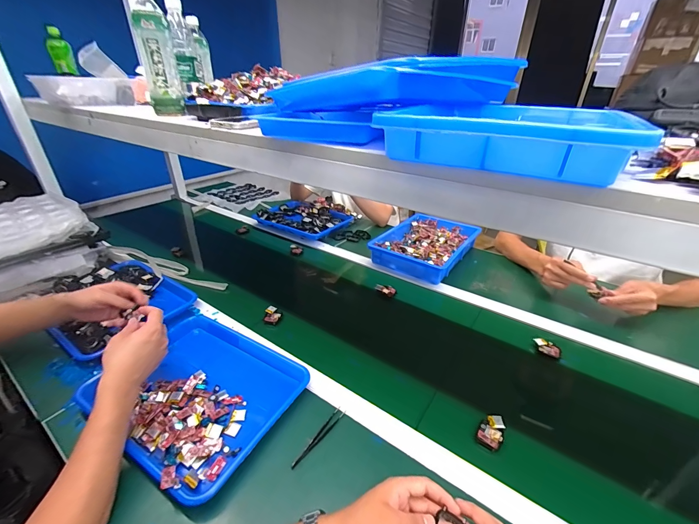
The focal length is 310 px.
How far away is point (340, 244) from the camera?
41.72 inches

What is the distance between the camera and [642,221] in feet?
0.791

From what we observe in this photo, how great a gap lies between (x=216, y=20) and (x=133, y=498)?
1.729 meters

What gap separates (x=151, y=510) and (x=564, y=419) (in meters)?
1.071

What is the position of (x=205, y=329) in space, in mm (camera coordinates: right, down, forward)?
(-308, 145, 678)

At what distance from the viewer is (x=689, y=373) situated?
0.619 metres

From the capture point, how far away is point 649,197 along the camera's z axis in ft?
0.773

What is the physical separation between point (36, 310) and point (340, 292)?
3.312ft

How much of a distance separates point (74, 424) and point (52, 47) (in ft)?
3.686

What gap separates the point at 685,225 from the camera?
227mm

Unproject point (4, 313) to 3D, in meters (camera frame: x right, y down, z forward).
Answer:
(-0.608, 0.090, 0.560)

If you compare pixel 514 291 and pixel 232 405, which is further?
pixel 514 291

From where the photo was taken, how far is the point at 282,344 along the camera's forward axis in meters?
0.712

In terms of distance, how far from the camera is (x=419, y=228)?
1.068 m

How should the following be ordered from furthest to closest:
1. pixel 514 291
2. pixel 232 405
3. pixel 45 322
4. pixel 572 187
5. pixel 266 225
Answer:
pixel 266 225 > pixel 514 291 > pixel 45 322 > pixel 232 405 > pixel 572 187

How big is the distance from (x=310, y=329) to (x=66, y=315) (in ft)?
1.554

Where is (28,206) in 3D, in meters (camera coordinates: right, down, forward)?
(-0.884, -0.153, 0.876)

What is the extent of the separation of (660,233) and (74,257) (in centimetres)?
110.7

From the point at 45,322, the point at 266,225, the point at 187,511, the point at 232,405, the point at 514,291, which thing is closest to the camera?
the point at 187,511

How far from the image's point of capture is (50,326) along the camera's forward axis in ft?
2.044

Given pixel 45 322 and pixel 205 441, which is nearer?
pixel 205 441

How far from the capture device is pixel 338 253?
3.396 ft

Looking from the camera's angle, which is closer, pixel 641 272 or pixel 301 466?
pixel 301 466
